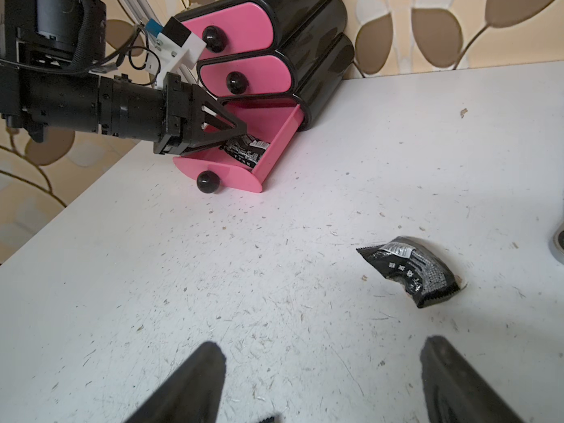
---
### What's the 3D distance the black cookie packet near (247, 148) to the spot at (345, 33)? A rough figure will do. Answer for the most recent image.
0.27 metres

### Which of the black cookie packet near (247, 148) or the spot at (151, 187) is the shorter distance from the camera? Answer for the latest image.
the black cookie packet near (247, 148)

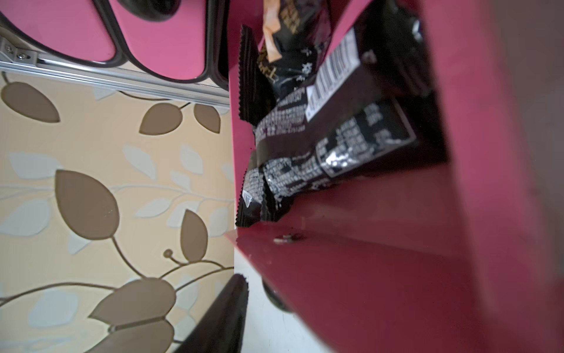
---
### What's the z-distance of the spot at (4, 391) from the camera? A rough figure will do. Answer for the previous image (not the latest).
0.35 metres

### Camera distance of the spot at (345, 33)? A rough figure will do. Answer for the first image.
0.46 metres

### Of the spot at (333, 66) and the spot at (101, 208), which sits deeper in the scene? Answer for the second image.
the spot at (101, 208)

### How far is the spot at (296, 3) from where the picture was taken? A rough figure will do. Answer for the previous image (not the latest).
0.35 metres

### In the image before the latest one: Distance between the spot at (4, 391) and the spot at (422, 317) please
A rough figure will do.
0.45 metres

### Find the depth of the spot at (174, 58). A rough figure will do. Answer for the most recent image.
0.15 metres

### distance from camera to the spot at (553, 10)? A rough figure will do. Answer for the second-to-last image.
0.29 metres

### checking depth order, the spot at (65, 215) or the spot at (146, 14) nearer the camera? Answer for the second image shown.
the spot at (146, 14)

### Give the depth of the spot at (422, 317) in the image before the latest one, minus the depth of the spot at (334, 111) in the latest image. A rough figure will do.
0.15 metres

